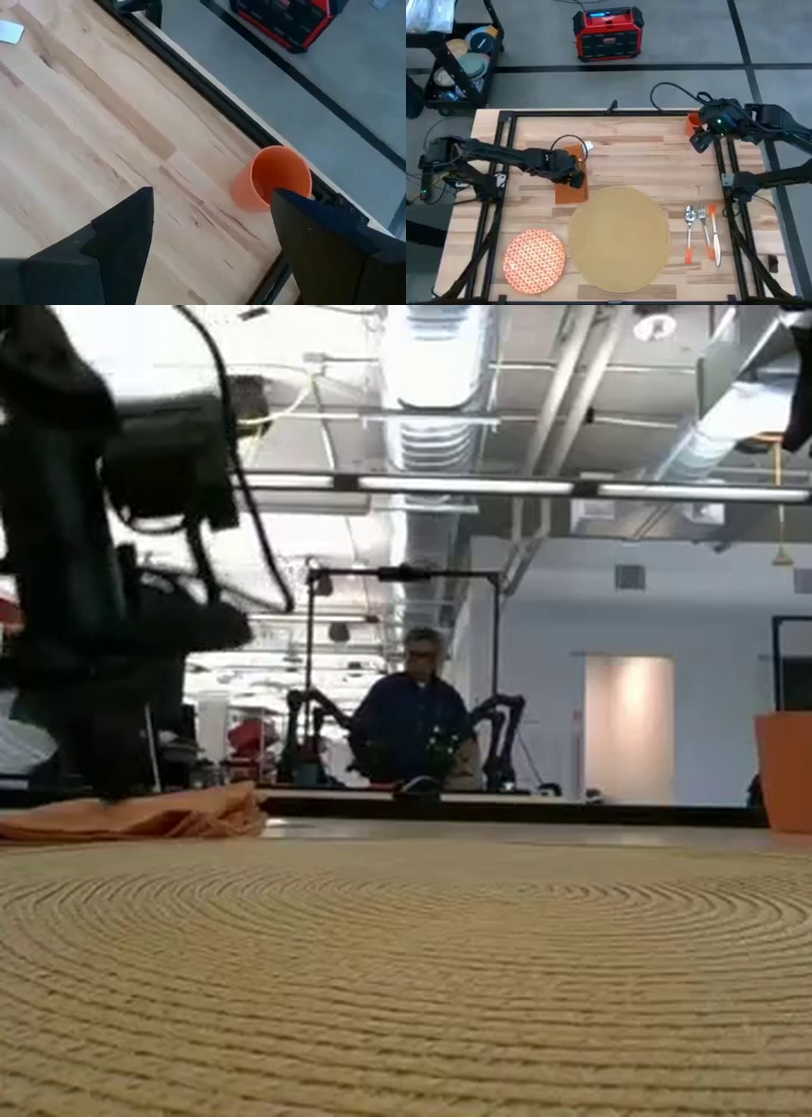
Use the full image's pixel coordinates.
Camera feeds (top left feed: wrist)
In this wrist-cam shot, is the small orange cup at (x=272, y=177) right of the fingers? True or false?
True

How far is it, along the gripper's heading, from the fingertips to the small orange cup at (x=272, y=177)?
Approximately 9.9in

